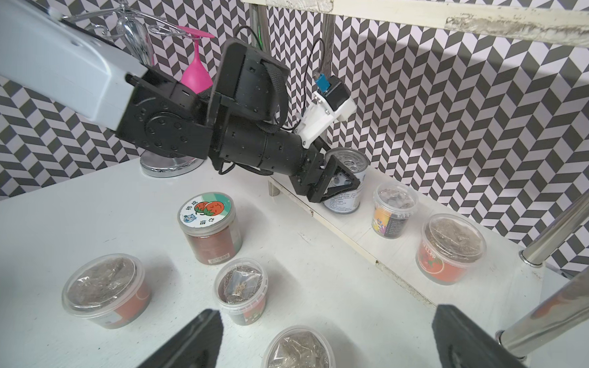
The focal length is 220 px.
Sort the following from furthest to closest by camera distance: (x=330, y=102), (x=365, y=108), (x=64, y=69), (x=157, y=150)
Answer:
(x=365, y=108), (x=330, y=102), (x=157, y=150), (x=64, y=69)

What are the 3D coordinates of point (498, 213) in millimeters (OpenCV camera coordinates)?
(407, 54, 405)

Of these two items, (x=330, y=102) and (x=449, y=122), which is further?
(x=449, y=122)

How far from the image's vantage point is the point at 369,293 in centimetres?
34.3

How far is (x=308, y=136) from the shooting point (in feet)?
0.99

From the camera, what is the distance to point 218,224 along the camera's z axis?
0.35m

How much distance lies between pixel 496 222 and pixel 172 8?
0.86 metres

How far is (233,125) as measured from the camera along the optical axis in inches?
10.02

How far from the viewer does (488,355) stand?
2.22 inches

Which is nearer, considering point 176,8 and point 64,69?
point 64,69

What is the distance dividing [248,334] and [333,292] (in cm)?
13.6

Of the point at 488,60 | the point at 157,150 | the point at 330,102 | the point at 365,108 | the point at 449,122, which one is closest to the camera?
the point at 157,150

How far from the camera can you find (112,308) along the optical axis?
0.965 ft

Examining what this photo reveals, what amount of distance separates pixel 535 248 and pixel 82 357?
627mm

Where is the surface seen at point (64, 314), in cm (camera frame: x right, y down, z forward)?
(-32.4, 17.2, 34.2)

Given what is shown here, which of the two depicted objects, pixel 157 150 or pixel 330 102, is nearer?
pixel 157 150

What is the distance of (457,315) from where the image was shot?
0.07 meters

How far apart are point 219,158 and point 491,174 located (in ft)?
1.57

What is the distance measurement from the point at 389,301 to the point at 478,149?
1.035ft

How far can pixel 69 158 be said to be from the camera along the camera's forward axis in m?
0.57

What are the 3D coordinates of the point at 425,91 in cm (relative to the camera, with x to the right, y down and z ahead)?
(26.6, -17.5, 42.9)

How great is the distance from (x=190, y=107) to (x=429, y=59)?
428mm

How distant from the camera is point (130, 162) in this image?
63.2cm
